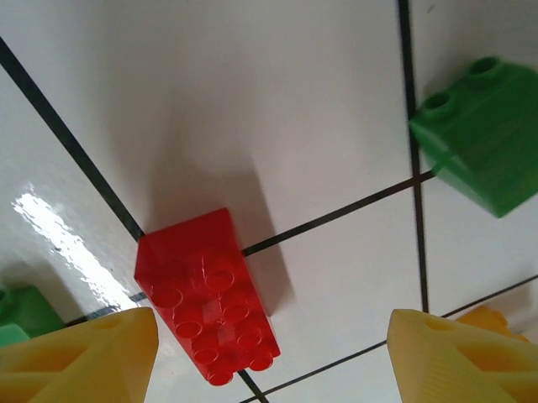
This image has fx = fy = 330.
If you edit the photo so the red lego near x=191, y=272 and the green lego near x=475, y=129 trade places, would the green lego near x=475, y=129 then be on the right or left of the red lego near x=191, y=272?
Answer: left
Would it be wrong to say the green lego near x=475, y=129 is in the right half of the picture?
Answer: no
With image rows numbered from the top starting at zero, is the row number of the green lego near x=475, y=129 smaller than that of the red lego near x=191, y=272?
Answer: yes
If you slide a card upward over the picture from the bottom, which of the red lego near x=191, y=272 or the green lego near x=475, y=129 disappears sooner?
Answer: the red lego
